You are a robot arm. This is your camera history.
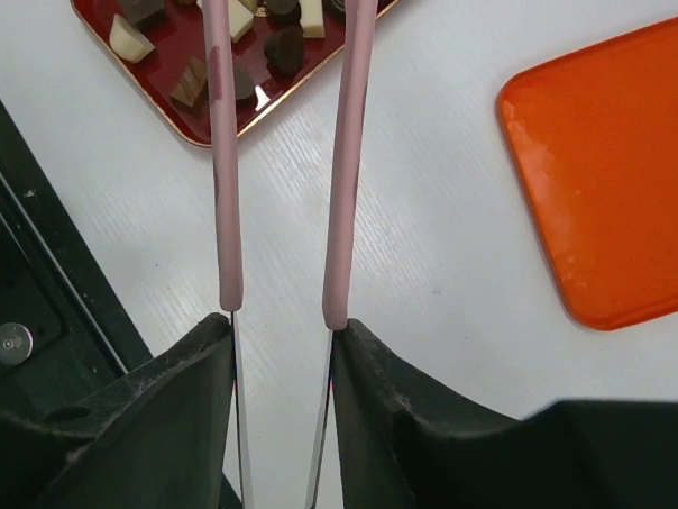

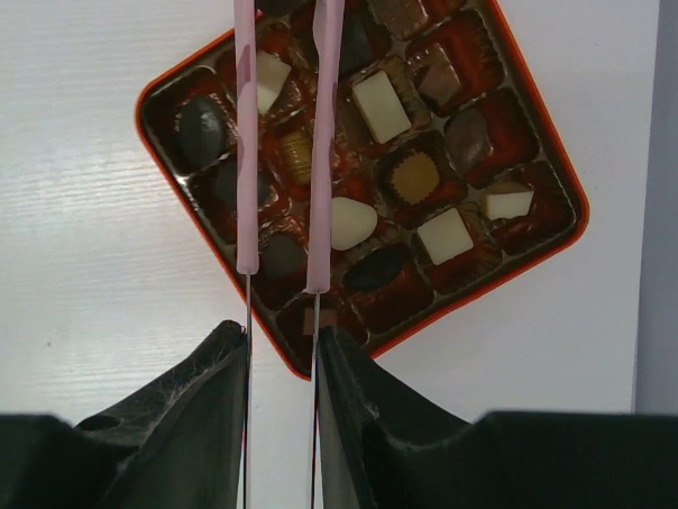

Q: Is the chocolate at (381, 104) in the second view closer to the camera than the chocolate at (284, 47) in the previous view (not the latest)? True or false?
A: true
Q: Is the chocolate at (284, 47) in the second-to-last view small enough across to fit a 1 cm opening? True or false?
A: false
